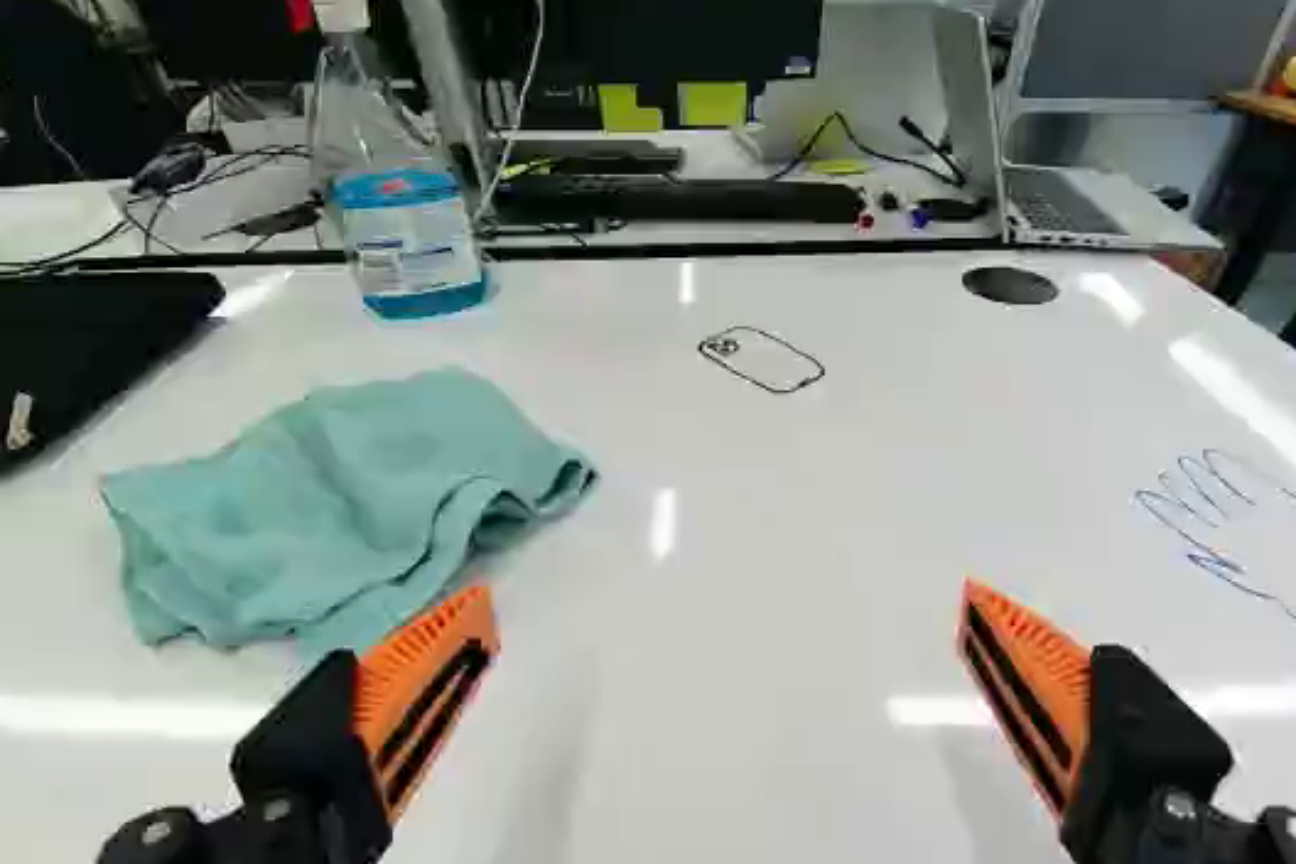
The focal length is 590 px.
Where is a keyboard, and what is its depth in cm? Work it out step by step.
Location: (536, 197)
Edge pixels: (497, 198), (862, 201)
Size in the image = √((862 − 497)² + (201 − 198)²) = 365 px
Physical size ≈ 43.3 cm
Distance = focal length × physical size / size in the image = 590 × 43.3 / 365 = 70.0 cm
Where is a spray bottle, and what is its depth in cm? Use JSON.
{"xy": [393, 197], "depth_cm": 46.7}
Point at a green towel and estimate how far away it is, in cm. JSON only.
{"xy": [344, 509], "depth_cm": 30.3}
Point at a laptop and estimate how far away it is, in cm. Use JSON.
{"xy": [1049, 204], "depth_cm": 71.3}
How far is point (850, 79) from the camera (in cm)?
84.5
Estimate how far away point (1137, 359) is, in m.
0.470
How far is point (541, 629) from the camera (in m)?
0.269
